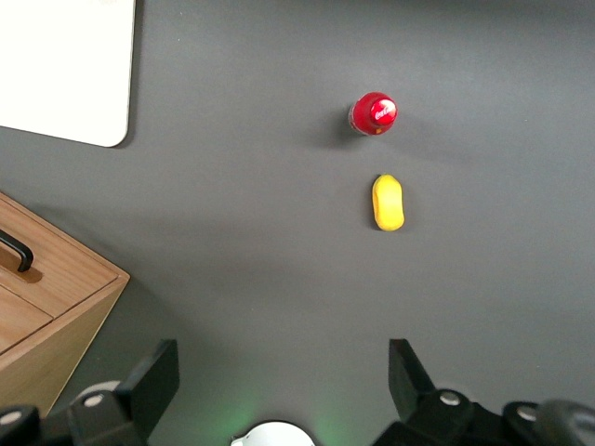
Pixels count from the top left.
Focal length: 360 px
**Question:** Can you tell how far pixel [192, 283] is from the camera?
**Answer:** roughly 60.6 cm

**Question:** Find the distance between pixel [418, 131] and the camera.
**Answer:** roughly 52.8 cm

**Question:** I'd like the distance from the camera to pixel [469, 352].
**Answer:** roughly 61.6 cm

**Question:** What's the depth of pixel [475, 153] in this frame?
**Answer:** roughly 53.3 cm

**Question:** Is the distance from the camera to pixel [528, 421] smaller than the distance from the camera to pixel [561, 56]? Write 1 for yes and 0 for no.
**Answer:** 1

